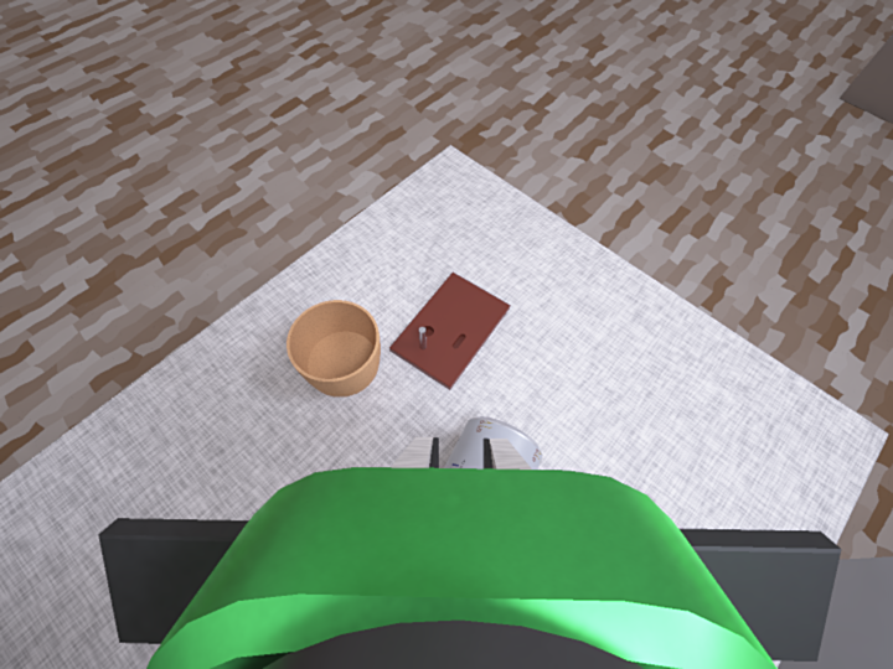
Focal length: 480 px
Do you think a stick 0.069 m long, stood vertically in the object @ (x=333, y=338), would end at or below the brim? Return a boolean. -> false
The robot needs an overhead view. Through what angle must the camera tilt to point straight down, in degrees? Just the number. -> 28
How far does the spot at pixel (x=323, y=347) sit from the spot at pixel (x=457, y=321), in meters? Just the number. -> 0.130
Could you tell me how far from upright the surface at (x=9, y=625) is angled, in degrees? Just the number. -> 90
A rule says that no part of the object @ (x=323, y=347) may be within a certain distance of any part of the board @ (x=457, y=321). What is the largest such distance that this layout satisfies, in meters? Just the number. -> 0.010
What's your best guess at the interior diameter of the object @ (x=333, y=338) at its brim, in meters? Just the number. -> 0.073
